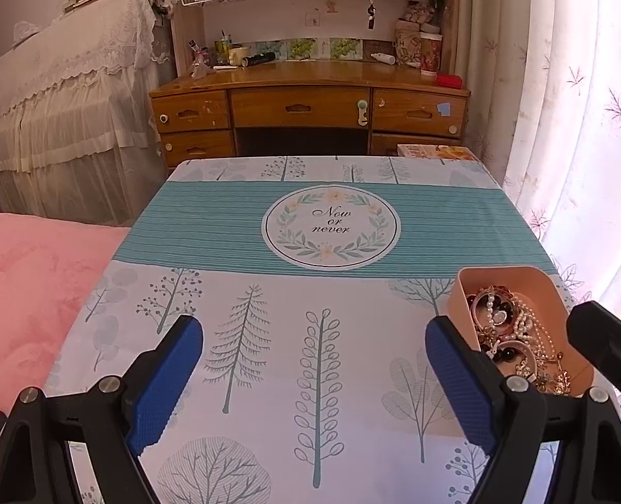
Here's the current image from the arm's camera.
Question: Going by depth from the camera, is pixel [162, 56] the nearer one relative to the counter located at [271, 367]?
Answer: no

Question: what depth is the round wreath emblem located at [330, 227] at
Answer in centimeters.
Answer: I'd say 46.0 cm.

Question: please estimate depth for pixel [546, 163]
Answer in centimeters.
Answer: The depth is 53.8 cm.

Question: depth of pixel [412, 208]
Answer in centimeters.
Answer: It's 48.7 cm away.

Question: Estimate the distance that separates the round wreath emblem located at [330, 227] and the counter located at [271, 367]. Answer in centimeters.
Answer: 23.1 cm

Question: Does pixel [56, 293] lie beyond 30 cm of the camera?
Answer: yes

